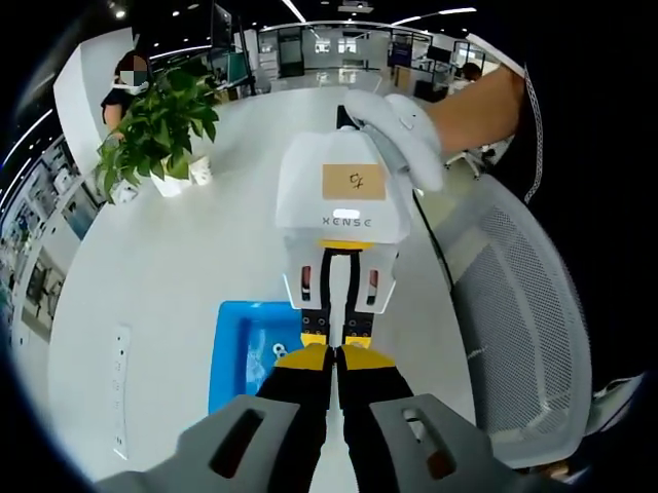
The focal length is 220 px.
i need the depth for the spot at (502, 314)
Answer:
23.6 cm
please estimate depth for the spot at (174, 183)
Answer:
46.2 cm
The spot at (393, 139) — depth?
Answer:
8.3 cm
